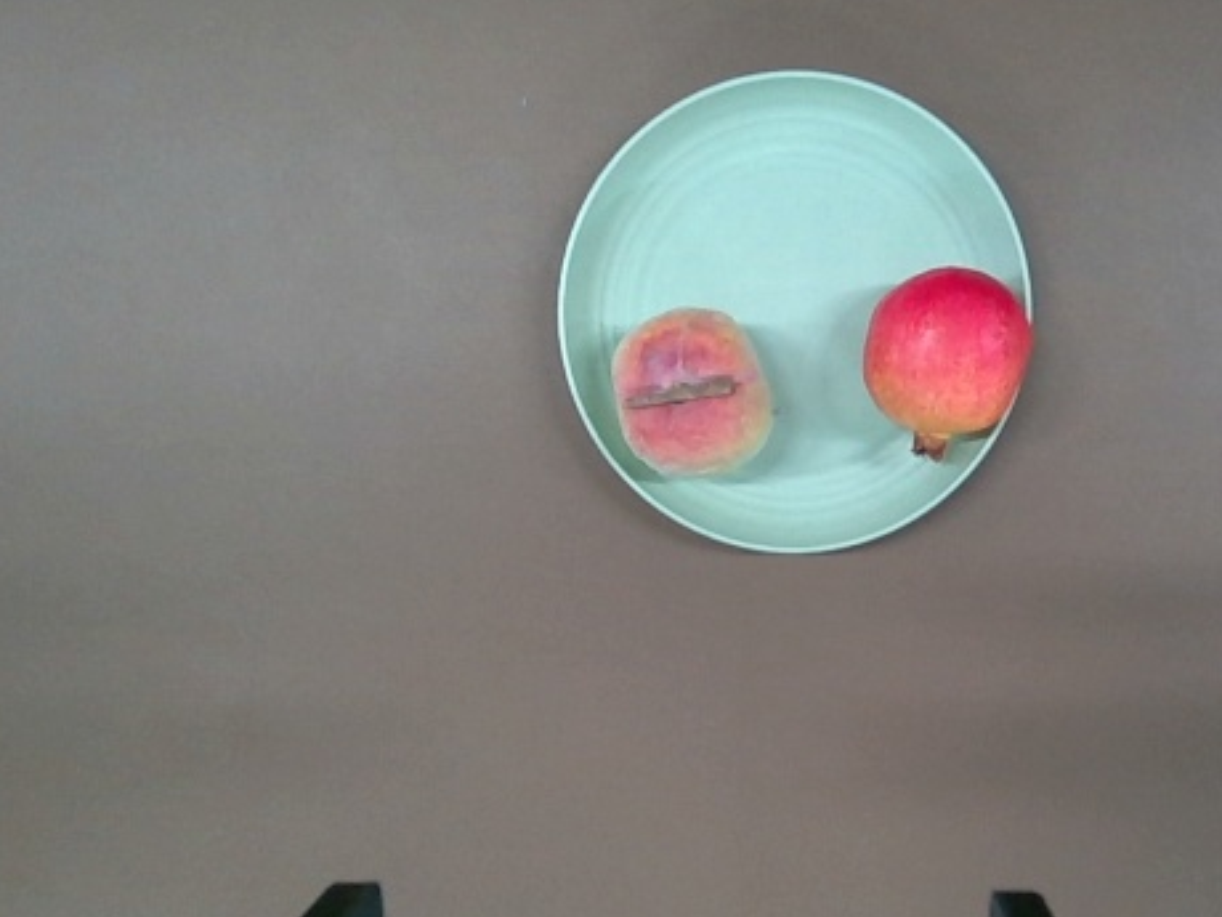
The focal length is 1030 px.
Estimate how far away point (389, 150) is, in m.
0.501
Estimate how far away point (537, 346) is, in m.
0.516
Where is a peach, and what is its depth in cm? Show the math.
Position in the image: (694, 400)
Edge pixels: (679, 308), (706, 473)
Apparent span = √((706 - 679)² + (473 - 308)²) = 167 px
True span ≈ 7.3 cm
Depth = focal length × true span / apparent span = 1030 × 7.3 / 167 = 45.0 cm
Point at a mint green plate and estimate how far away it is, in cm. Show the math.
Position in the image: (777, 200)
Edge pixels: (728, 540), (852, 81)
Apparent span = √((852 - 728)² + (540 - 81)²) = 475 px
True span ≈ 22.5 cm
Depth = focal length × true span / apparent span = 1030 × 22.5 / 475 = 48.8 cm
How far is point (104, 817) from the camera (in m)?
0.558
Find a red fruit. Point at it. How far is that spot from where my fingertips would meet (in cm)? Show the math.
Where the fingertips would meet: pixel (696, 912), depth ≈ 16.4 cm
Red fruit: pixel (949, 341), depth ≈ 44.8 cm
Forward = object depth - fingertip depth = 44.8 - 16.4 = 28.4 cm
Right of the fingertips ≈ 9.2 cm
Down from the fingertips ≈ -14.6 cm
Distance = √(forward² + right² + down²) = √(28.4² + 9.2² + (-14.6)²) = 33.2 cm
